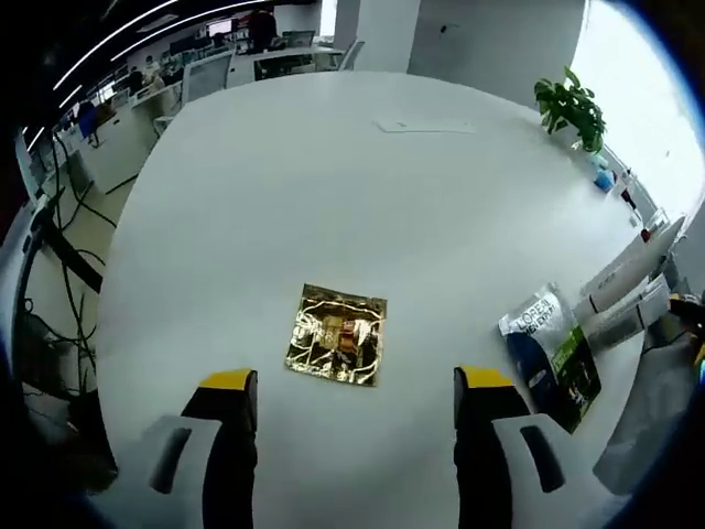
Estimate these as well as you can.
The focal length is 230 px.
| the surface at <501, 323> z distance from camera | 6.4 inches |
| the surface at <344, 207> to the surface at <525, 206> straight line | 10.4 inches |
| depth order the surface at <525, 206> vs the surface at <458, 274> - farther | The surface at <525, 206> |
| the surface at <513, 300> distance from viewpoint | 7.2 inches |
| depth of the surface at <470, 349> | 6.2 inches |
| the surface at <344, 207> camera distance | 8.9 inches |
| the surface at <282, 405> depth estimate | 5.1 inches |
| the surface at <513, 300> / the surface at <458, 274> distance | 2.5 inches |
